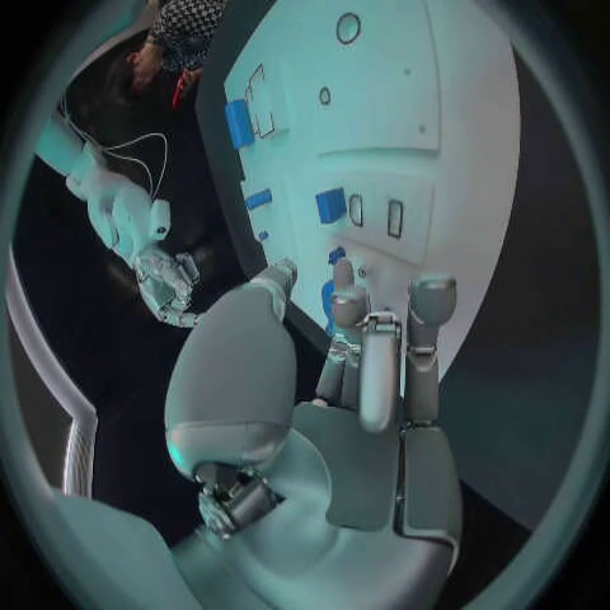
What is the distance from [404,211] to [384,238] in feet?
0.09

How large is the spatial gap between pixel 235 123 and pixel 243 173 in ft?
0.35

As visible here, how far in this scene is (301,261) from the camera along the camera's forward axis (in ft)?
0.88

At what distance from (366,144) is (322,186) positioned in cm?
6.5

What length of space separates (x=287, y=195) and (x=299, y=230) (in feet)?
0.14

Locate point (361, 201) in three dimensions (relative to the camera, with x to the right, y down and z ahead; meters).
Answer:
(0.046, -0.071, 0.133)

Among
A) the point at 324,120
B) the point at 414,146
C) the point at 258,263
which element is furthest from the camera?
the point at 258,263

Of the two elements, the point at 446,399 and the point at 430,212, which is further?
the point at 446,399

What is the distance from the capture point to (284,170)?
196 millimetres

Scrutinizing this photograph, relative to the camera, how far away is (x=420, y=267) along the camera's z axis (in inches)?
4.80

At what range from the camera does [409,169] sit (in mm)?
93

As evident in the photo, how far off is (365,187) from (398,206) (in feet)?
0.10

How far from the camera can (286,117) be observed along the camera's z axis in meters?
0.15

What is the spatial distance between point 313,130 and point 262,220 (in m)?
0.19

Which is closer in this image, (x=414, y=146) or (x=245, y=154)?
(x=414, y=146)

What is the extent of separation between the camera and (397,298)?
6.11 inches

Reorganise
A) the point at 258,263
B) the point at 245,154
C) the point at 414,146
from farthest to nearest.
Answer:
1. the point at 258,263
2. the point at 245,154
3. the point at 414,146

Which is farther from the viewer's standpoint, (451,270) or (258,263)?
(258,263)

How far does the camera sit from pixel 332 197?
136mm

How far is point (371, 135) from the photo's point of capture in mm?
97

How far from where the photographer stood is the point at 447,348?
12.6 cm

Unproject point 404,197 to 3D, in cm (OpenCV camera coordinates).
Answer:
(7.0, -6.2, 10.4)

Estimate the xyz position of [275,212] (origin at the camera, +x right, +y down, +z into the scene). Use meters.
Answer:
(-0.052, -0.115, 0.251)
